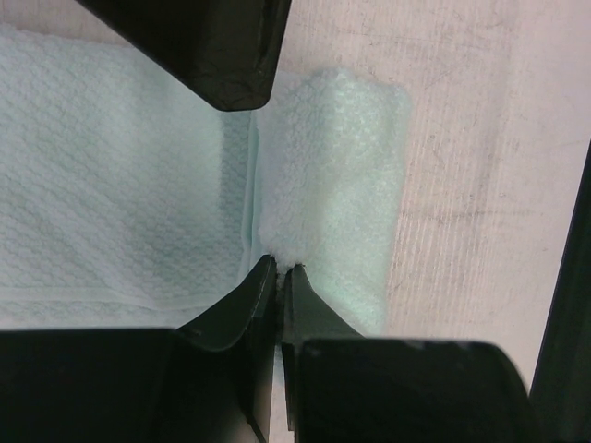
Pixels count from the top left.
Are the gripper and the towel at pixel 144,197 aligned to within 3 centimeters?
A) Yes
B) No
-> B)
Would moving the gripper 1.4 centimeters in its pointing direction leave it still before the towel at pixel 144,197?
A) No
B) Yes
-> B)
